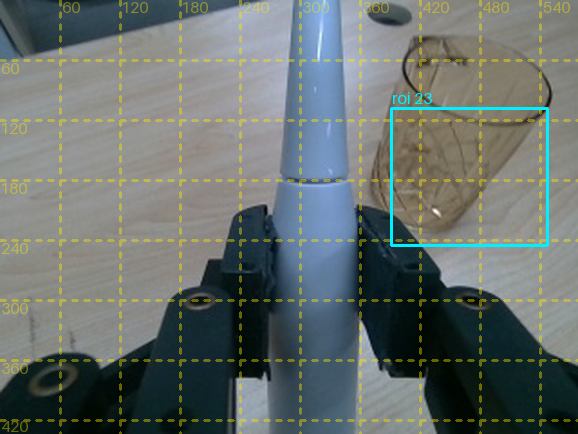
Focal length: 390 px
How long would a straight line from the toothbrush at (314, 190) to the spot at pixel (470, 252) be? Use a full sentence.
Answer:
The real-world distance between the toothbrush at (314, 190) and the spot at pixel (470, 252) is approximately 21.1 cm.
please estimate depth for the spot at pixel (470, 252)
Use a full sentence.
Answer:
The range from the camera to the spot at pixel (470, 252) is 26.6 cm.
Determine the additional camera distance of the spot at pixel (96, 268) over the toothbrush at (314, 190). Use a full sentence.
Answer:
Relative to the camera, the spot at pixel (96, 268) is deeper than the toothbrush at (314, 190) by 15.3 cm.
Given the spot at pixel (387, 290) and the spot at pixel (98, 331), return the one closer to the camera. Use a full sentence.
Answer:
For the spot at pixel (387, 290) versus the spot at pixel (98, 331), closer to the camera is the spot at pixel (387, 290).
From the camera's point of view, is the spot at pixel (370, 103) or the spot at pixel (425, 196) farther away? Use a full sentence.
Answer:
Of the spot at pixel (425, 196) and the spot at pixel (370, 103), the one with the larger depth is the spot at pixel (370, 103).
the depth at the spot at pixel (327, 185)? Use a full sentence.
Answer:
The spot at pixel (327, 185) has a depth from the camera of 9.2 cm.
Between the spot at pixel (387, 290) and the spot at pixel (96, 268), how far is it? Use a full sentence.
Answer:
The spot at pixel (96, 268) and the spot at pixel (387, 290) sit about 21.9 cm from each other.
